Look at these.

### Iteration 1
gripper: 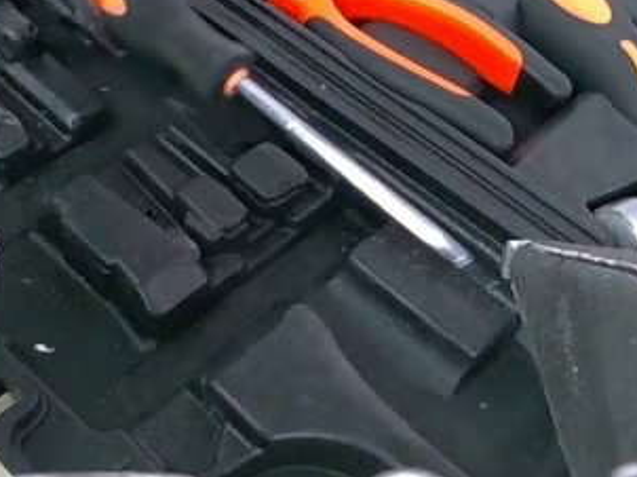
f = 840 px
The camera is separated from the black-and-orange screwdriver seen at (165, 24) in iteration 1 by 9.8 inches.

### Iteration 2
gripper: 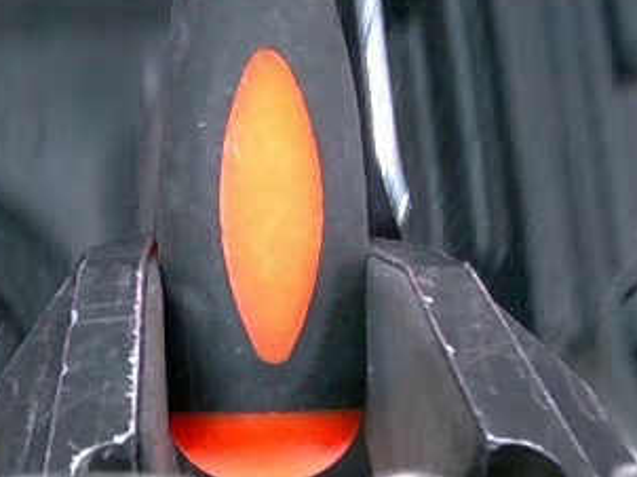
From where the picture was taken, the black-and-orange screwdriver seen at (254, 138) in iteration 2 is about 3.5 inches away.

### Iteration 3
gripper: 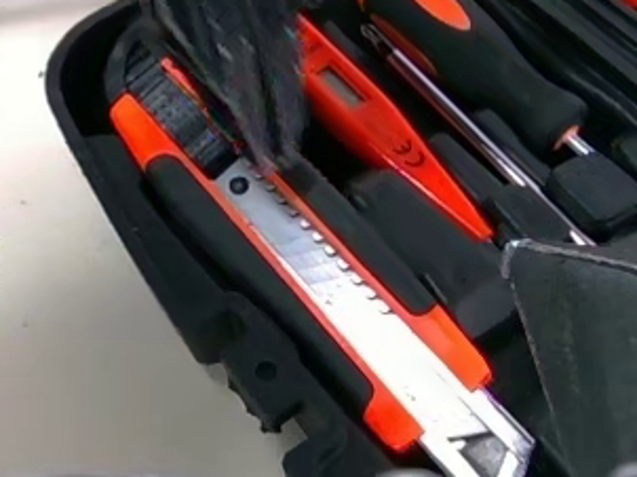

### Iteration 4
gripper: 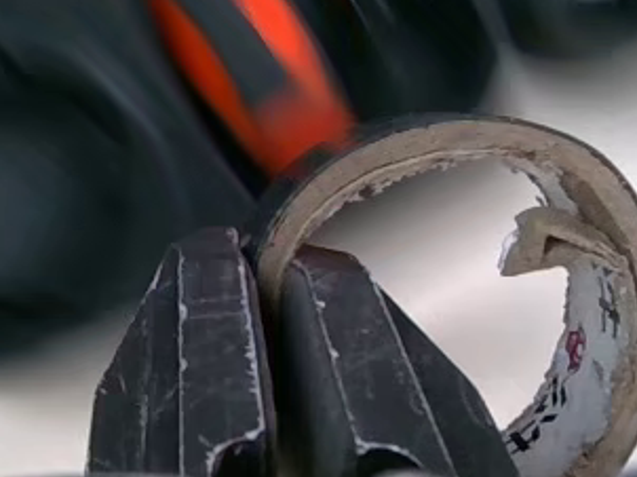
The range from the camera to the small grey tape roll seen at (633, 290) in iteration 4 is 4.2 inches.
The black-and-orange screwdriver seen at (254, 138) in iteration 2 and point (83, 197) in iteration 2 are 1.8 inches apart.
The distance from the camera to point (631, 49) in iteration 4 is 7.8 inches.
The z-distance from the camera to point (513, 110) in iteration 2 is 5.6 inches.
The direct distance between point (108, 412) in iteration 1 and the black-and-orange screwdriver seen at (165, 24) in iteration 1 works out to 4.7 inches.
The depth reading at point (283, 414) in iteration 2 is 3.4 inches.
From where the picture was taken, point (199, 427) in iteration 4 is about 2.6 inches away.
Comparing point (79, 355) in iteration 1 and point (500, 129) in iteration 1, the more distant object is point (500, 129) in iteration 1.
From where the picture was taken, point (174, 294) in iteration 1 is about 8.5 inches away.
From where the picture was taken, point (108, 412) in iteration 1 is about 7.7 inches away.
